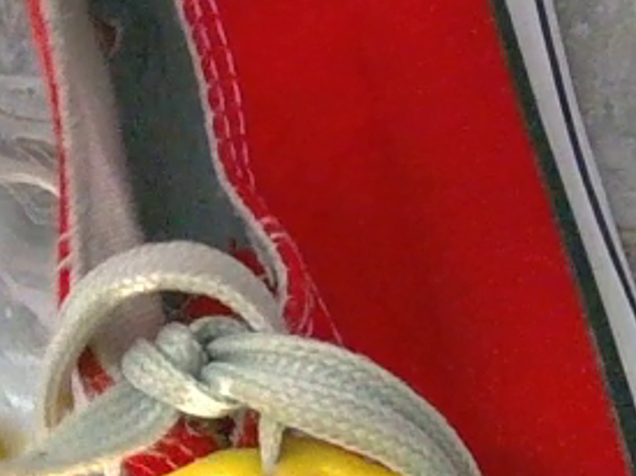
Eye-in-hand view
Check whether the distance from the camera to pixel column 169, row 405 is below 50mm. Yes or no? No.
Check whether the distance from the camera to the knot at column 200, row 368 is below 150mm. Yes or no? Yes.
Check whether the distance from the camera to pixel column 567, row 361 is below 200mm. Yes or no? Yes.
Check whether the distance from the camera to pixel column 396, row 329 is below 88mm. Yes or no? No.
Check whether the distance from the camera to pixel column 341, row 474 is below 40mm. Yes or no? No.
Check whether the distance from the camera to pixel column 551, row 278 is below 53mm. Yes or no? No.
